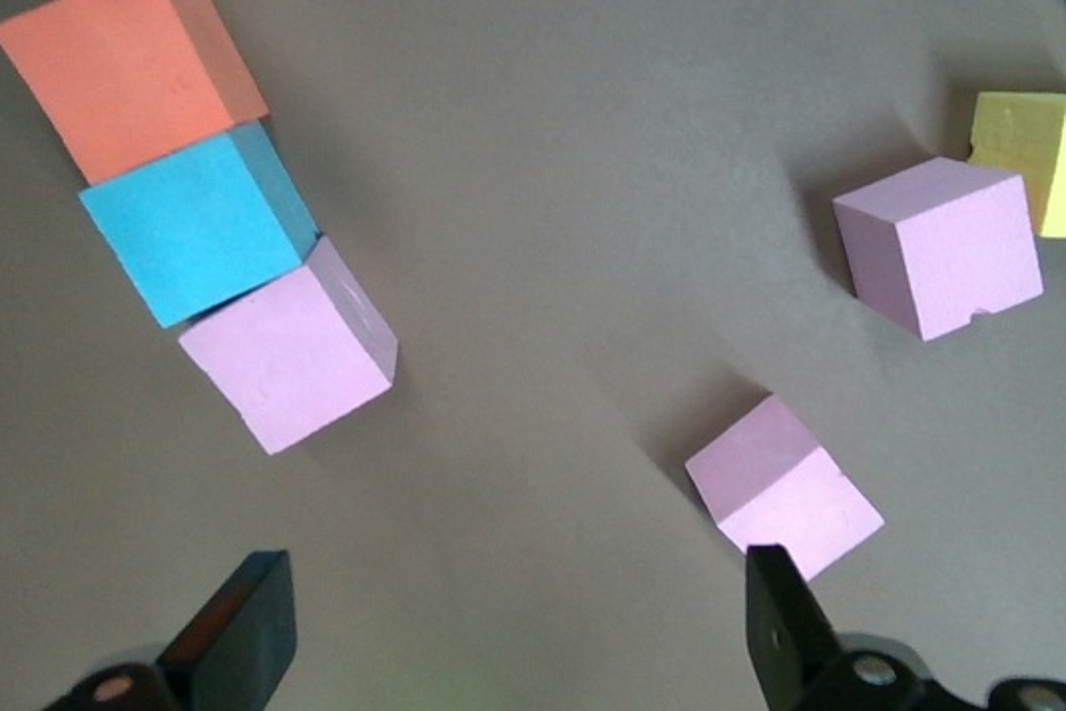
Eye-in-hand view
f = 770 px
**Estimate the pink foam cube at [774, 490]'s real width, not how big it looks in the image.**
0.080m

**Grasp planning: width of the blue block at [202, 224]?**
0.071m

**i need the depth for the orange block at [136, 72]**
0.277m

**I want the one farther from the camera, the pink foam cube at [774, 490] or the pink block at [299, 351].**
the pink foam cube

